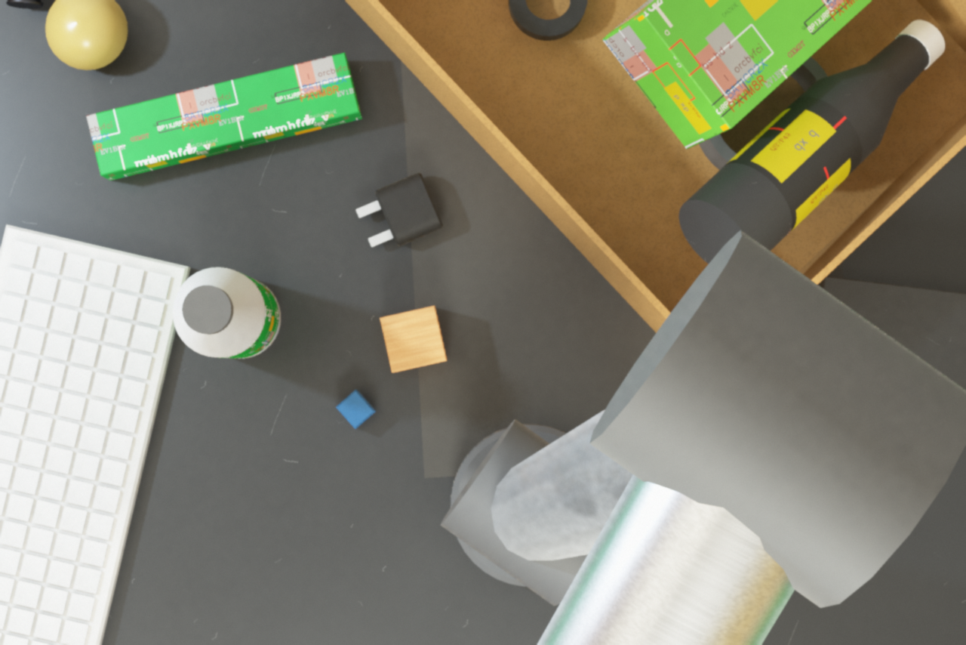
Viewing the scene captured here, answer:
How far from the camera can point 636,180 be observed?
1332mm

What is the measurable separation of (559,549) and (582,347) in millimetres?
319

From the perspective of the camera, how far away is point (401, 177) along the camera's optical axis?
1.333 m

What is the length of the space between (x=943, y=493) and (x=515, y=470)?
0.362 m

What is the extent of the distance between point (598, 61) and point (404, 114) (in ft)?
0.463

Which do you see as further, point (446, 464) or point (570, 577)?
point (446, 464)

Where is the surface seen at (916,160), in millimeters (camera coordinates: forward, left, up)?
(1333, -306, 114)

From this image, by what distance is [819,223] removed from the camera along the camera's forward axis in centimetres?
133.2

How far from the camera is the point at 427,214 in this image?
1.309 m

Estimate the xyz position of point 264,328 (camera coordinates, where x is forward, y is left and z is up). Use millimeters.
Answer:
(1233, 143, -4)

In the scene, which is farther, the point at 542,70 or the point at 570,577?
the point at 542,70

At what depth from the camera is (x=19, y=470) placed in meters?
1.308

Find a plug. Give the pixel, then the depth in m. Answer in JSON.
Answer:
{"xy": [404, 211], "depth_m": 1.308}

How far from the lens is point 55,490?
51.48 inches

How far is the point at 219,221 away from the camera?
133.1 cm

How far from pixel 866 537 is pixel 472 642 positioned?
2.558 ft

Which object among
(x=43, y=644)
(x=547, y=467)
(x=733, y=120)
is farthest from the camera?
(x=43, y=644)

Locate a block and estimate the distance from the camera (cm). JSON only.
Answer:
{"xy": [355, 408], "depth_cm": 130.9}

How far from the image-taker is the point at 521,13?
1.315 m
